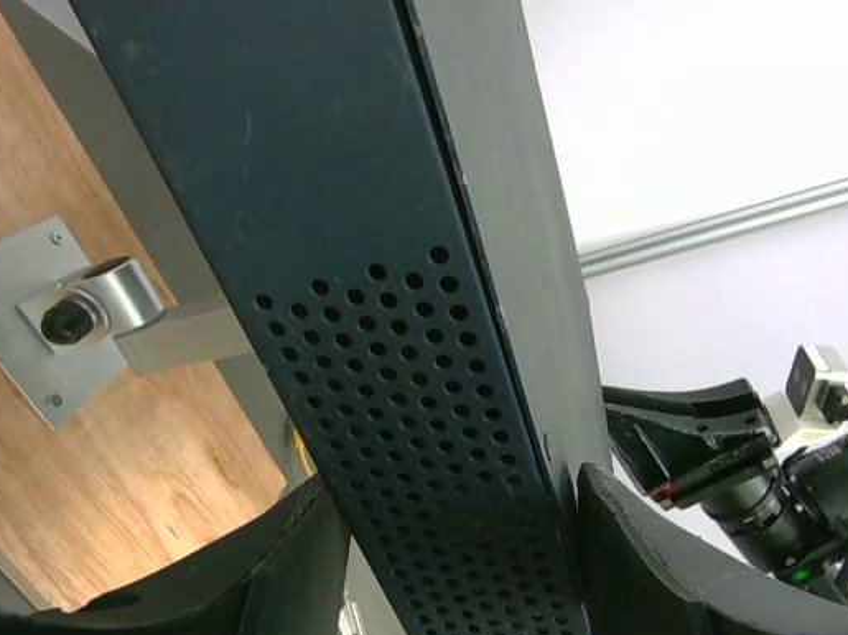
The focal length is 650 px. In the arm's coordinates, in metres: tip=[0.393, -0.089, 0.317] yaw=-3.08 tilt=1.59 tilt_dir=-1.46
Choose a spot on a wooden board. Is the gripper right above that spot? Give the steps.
Wooden board: at (84, 505)
Going straight down, the gripper lands at: (461, 478)
Gap right in the image ≈ 0.084 m (measured in the arm's xy plane; from this camera angle, the point appears left of the landing spot)
Gap up in the image ≈ 0.119 m (measured in the arm's xy plane; from this camera angle, the point appears below the landing spot)
Image right, in the arm's axes = (cos(yaw), sin(yaw)) = (cos(-3.08), sin(-3.08)) = (-0.998, -0.062)
Image up, in the arm's axes = (-sin(yaw), cos(yaw)) = (0.062, -0.998)
Move = gap right * image right + gap up * image up = 0.084 * (-0.998, -0.062) + 0.119 * (0.062, -0.998) = (-0.076, -0.124) m
Goal = tip + move = (0.393, -0.089) + (-0.076, -0.124) = (0.317, -0.213) m
Length of the move = sqrt((-0.076)^2 + (-0.124)^2) = 0.145 m
Lined up (within 0.02 m)? 0.145 >= 0.02, so no
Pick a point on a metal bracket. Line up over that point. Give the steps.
Metal bracket: at (63, 321)
Going straight down, the gripper lands at: (461, 478)
Gap right in the image ≈ 0.000 m
Gap up in the image ≈ 0.171 m
Image right, in the arm's axes = (cos(yaw), sin(yaw)) = (cos(-3.08), sin(-3.08)) = (-0.998, -0.062)
Image up, in the arm's axes = (-sin(yaw), cos(yaw)) = (0.062, -0.998)
Move = gap right * image right + gap up * image up = 0.000 * (-0.998, -0.062) + 0.171 * (0.062, -0.998) = (0.011, -0.171) m
Goal = tip + move = (0.393, -0.089) + (0.011, -0.171) = (0.404, -0.260) m
Length of the move = sqrt(0.011^2 + (-0.171)^2) = 0.171 m
Lined up before the move (within 0.02 m)? 0.171 >= 0.02, so no
